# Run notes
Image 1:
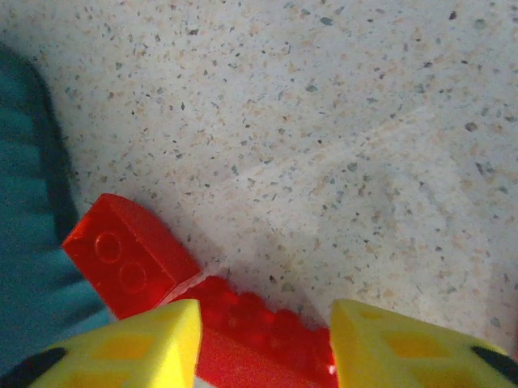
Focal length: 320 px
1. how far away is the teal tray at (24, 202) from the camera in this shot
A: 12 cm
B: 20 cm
A: 12 cm
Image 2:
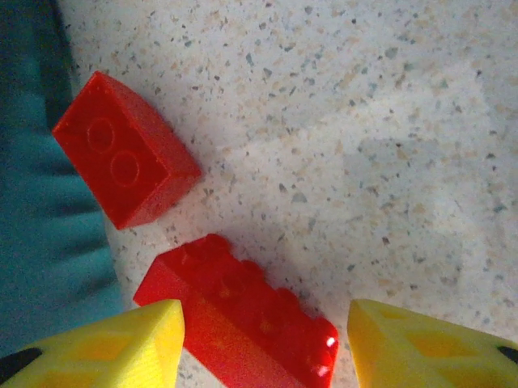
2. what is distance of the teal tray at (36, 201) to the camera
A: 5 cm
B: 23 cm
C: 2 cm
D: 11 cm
D: 11 cm
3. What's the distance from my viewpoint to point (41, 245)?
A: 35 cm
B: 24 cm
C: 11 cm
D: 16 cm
C: 11 cm
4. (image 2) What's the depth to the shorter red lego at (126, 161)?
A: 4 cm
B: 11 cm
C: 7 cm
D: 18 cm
B: 11 cm
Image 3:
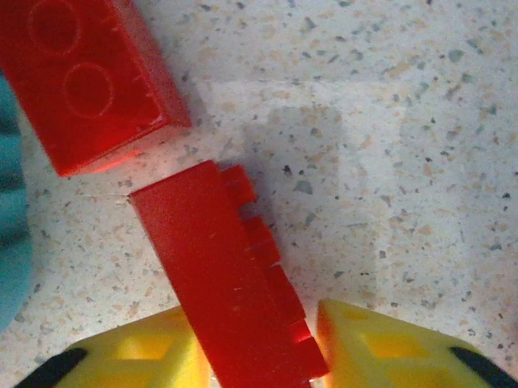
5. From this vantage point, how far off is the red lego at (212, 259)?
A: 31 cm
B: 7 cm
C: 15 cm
B: 7 cm
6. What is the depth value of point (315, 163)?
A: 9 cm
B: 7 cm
A: 9 cm
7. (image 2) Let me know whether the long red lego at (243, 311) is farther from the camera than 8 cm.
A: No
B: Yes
B: Yes
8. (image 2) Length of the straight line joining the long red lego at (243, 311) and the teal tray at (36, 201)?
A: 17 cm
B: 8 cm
B: 8 cm
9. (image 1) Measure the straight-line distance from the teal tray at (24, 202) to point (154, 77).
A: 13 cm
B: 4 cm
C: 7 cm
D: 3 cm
C: 7 cm
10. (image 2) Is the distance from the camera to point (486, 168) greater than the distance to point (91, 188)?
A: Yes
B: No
B: No
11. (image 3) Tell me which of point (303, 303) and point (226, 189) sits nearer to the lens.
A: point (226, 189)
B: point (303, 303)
A: point (226, 189)
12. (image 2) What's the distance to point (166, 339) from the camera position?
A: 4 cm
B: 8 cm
B: 8 cm
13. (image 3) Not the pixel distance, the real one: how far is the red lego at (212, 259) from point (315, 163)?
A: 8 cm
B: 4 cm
B: 4 cm
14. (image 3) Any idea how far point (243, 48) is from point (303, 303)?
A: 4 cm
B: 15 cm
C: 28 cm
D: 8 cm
D: 8 cm
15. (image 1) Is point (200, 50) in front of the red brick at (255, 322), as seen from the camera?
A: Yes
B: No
B: No
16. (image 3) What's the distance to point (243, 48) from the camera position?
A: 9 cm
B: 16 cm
A: 9 cm
